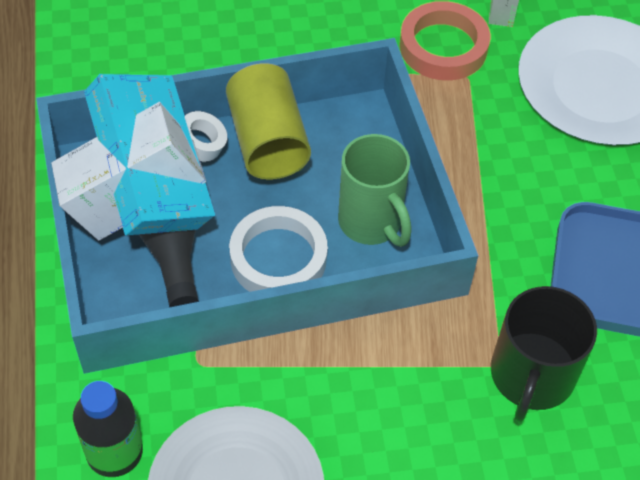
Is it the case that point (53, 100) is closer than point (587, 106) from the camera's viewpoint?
Yes

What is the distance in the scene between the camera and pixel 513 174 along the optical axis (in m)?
1.301

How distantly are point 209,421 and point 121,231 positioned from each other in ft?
0.819

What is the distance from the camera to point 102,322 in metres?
1.097

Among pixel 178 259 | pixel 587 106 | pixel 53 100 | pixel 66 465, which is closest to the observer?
pixel 66 465

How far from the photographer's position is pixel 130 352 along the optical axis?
113.7 centimetres

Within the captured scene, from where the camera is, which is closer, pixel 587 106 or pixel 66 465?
pixel 66 465

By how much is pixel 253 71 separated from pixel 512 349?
409mm

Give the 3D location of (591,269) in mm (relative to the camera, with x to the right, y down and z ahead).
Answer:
(287, 31, 1230)

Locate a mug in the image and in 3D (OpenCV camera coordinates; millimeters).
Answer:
[371,204], at (52, -36, 1178)

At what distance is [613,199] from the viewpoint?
1.285 m

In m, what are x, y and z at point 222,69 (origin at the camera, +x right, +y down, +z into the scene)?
(-0.107, -0.187, 1.276)

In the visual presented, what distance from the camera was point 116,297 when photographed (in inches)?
47.07

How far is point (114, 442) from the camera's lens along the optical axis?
1.030 m

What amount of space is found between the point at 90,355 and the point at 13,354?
45.06 inches

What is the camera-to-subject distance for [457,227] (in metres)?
1.167

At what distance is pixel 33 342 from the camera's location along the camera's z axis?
7.284 feet

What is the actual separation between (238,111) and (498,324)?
1.152 ft
